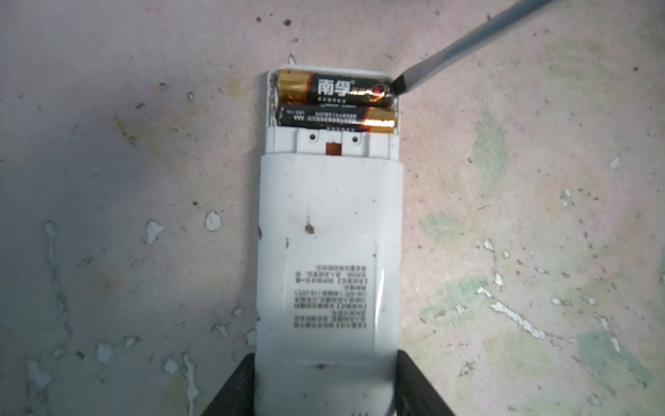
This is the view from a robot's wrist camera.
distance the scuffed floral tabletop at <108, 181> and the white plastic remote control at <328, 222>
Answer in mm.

Straight line: 88 mm.

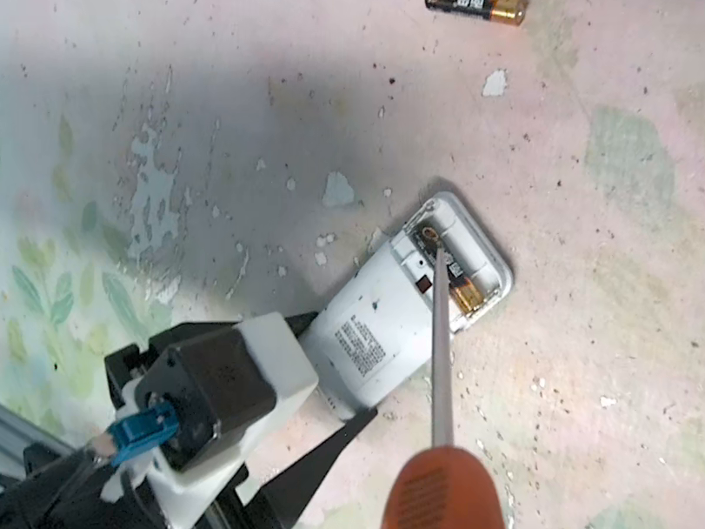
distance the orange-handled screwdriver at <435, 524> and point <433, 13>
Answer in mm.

Straight line: 222 mm.

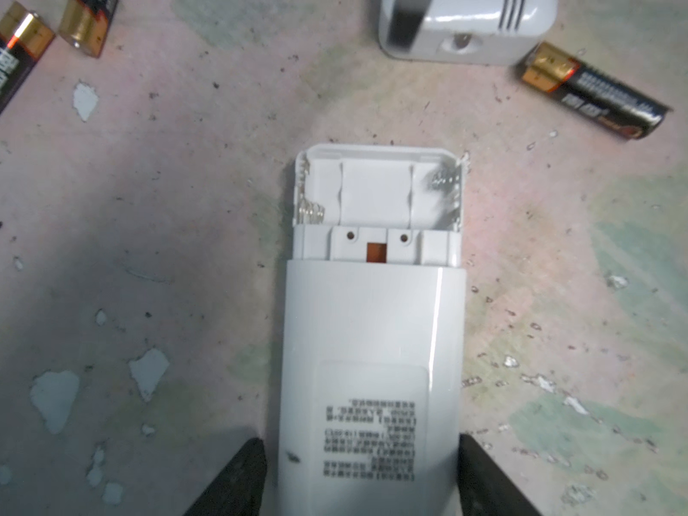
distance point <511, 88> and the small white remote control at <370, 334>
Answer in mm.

Straight line: 93 mm.

